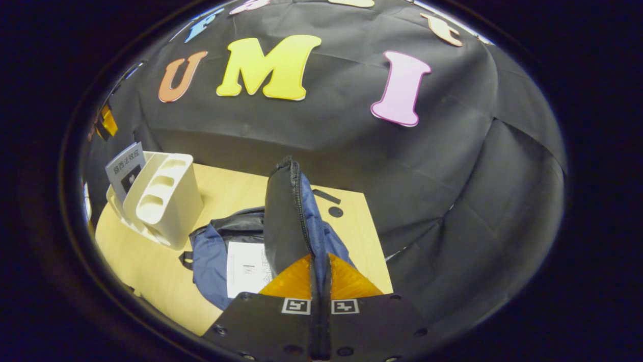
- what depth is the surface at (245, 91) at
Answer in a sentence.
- I'd say 50.0 cm.
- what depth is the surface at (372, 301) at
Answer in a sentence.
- I'd say 6.0 cm.
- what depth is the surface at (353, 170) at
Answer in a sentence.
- I'd say 67.0 cm.
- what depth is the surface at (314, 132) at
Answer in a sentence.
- I'd say 56.5 cm.
